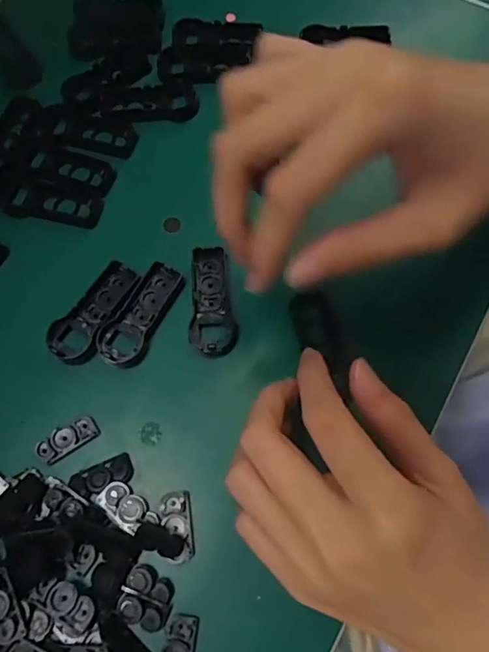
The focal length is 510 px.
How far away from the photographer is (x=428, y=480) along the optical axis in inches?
7.19

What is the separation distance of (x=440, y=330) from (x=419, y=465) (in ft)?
0.286

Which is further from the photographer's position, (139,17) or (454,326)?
(139,17)

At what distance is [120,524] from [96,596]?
0.093ft

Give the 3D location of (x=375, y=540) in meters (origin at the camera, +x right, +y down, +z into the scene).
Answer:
(0.040, 0.065, 0.156)

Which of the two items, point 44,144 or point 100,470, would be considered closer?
point 100,470

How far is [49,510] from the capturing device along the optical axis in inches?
8.57

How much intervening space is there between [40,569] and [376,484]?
5.52 inches

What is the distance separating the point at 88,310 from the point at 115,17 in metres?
0.192

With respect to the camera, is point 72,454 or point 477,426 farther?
point 477,426

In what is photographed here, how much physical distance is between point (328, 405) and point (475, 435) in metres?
0.247

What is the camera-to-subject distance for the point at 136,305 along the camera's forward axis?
0.842ft

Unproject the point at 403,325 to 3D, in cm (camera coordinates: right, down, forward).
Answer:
(7.8, 0.0, 25.0)

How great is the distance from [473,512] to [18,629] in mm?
175

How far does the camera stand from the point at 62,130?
288 mm

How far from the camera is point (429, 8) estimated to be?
0.331m

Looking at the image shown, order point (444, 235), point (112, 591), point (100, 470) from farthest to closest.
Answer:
point (100, 470) > point (112, 591) > point (444, 235)

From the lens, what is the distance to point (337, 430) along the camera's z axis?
0.559 ft

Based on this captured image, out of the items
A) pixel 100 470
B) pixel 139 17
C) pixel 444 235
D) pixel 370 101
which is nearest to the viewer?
pixel 370 101

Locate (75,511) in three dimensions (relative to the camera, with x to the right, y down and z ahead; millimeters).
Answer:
(-71, 79, 218)

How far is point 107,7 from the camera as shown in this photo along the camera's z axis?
317 millimetres

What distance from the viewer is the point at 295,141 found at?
15.9cm

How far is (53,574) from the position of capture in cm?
20.9
